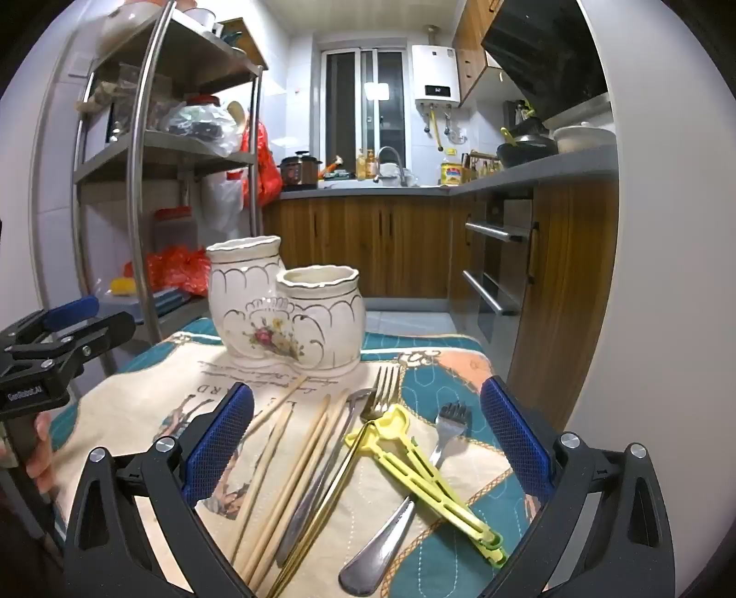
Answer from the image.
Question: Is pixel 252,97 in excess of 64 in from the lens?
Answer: No

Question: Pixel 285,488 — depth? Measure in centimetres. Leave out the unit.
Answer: 14.5

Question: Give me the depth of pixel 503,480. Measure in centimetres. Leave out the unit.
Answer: 14.4

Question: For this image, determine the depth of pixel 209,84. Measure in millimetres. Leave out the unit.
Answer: 733

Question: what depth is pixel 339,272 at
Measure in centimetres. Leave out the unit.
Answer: 29.8

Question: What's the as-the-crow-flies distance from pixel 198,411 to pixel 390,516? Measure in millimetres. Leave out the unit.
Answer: 183

